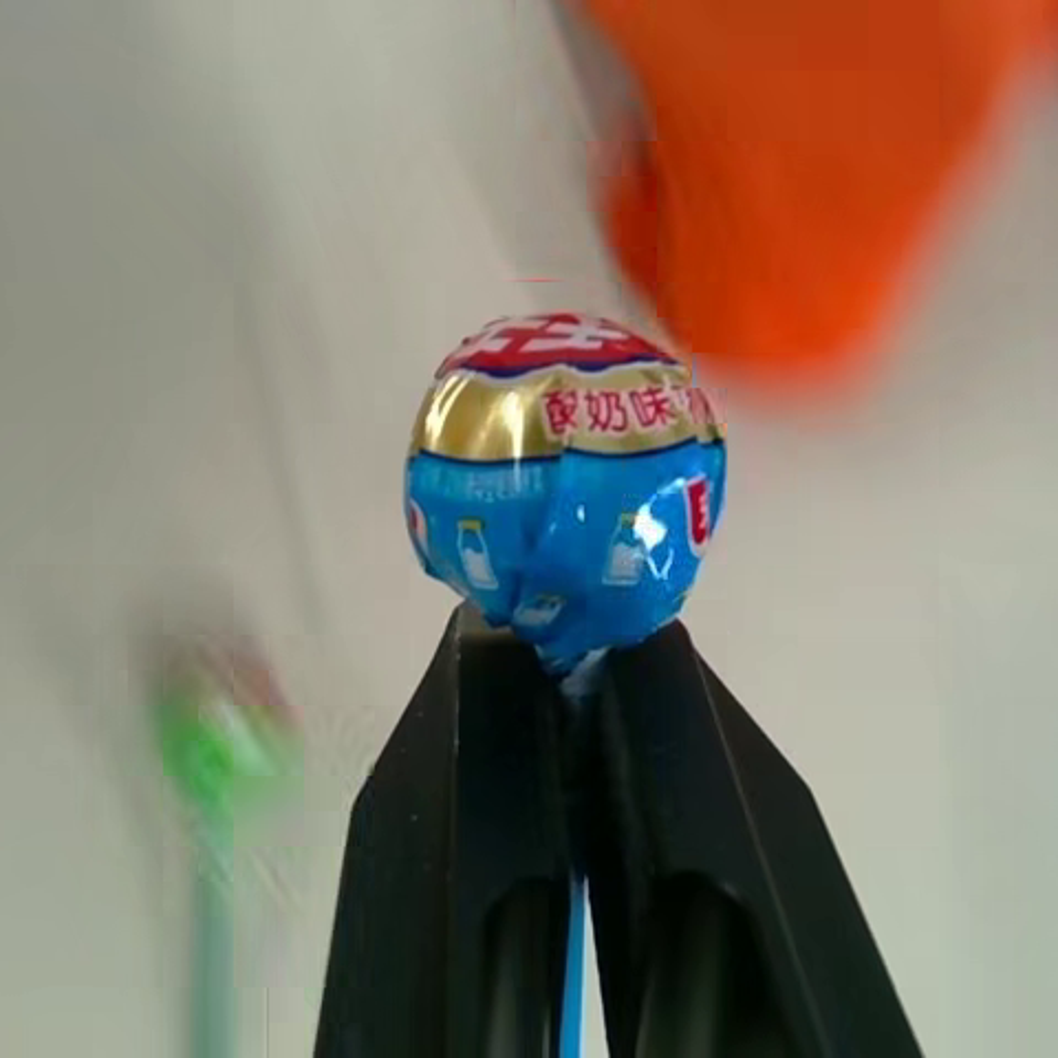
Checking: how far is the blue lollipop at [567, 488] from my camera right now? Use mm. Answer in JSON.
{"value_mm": 67}
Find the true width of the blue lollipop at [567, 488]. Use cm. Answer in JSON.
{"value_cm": 3}
